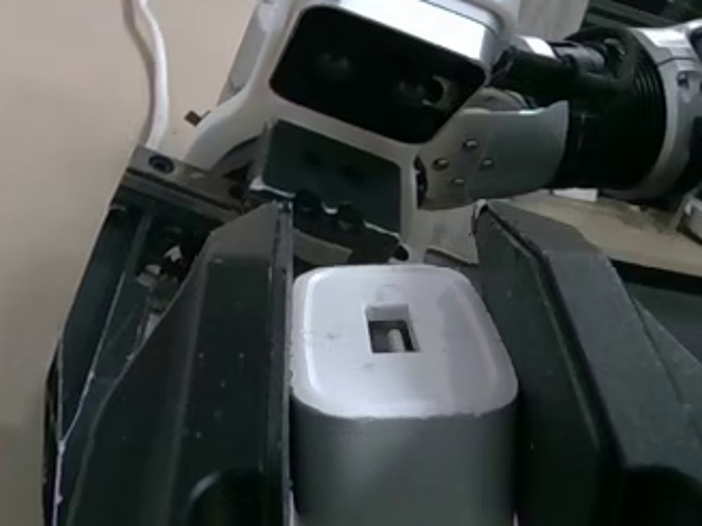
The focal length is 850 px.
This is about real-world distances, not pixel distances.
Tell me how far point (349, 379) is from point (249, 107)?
13.7 cm

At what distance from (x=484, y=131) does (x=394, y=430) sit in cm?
22.2

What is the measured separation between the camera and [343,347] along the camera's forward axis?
3.31 inches

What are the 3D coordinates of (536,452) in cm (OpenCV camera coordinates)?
(1.6, 1.7, 7.8)

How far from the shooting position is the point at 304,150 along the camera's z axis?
20.3 cm

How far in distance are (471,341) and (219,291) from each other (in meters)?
0.026

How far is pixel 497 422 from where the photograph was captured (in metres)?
0.080

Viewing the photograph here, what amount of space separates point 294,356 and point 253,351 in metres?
0.013

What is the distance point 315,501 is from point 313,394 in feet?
0.033

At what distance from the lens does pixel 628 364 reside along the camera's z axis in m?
0.070

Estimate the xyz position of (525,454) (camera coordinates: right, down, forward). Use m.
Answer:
(0.016, 0.018, 0.082)

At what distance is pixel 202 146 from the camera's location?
0.221 metres

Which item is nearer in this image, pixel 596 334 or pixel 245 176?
pixel 596 334

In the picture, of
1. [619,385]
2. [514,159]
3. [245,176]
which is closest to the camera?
[619,385]

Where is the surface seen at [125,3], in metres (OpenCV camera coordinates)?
(-0.151, -0.173, 0.543)

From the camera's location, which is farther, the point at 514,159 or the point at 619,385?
the point at 514,159

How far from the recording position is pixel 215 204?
0.198 metres

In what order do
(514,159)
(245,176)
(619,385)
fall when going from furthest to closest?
(514,159), (245,176), (619,385)

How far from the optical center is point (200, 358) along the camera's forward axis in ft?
0.228

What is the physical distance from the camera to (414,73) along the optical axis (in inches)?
6.83

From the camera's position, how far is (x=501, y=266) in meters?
0.092
